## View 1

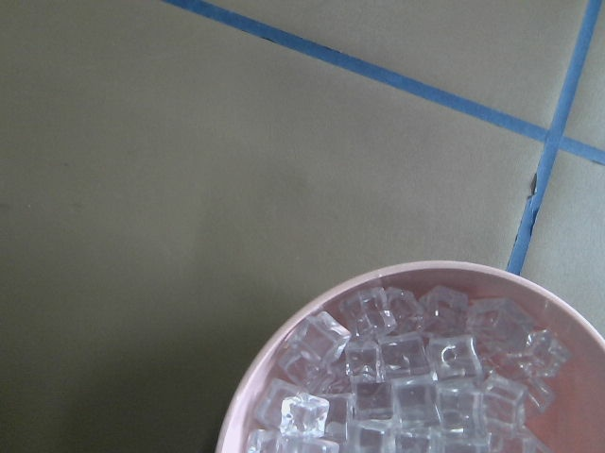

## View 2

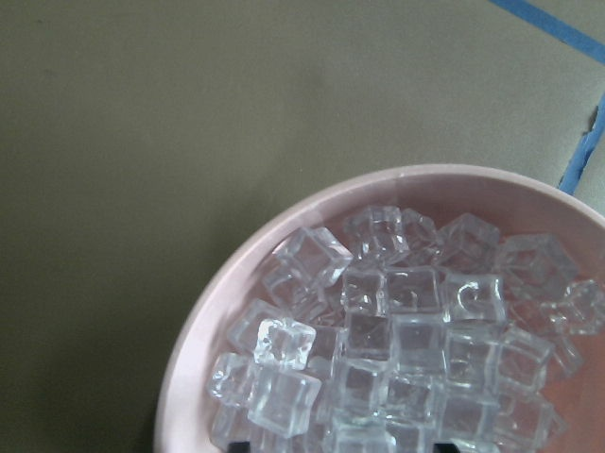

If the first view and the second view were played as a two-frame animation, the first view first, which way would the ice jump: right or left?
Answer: left
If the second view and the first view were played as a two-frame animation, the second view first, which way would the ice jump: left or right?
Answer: right
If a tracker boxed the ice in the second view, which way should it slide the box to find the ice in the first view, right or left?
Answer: right
